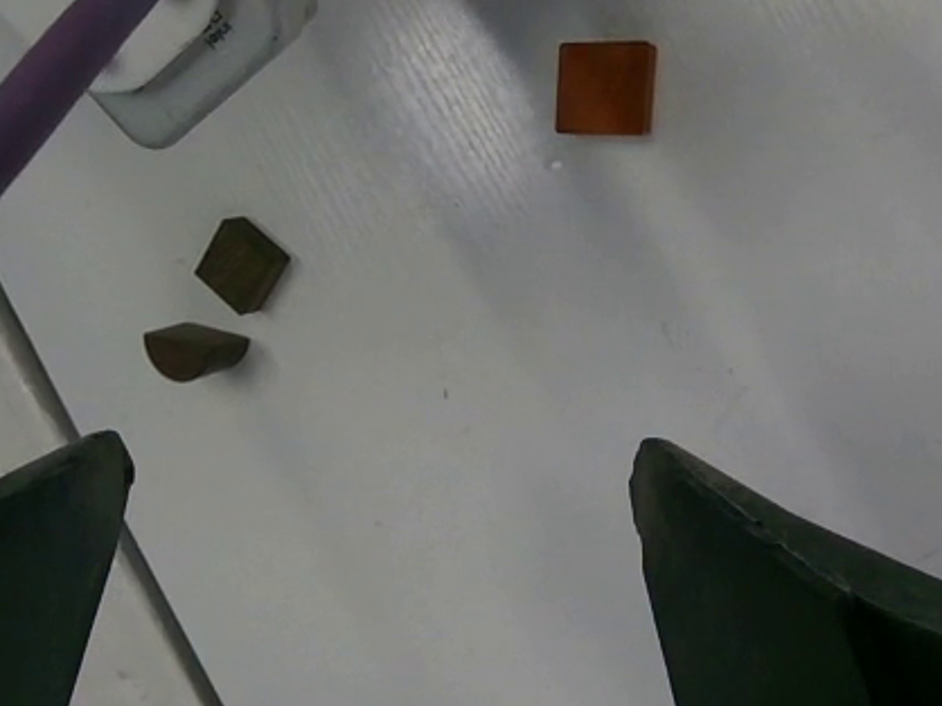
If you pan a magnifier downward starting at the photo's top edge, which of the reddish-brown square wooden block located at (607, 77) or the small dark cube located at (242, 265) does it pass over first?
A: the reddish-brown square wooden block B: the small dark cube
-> A
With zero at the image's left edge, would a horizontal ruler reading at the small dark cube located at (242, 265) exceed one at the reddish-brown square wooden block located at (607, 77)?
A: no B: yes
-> A
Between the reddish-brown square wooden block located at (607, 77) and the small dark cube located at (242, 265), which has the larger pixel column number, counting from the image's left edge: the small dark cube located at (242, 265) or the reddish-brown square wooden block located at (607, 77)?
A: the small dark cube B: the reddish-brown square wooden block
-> B
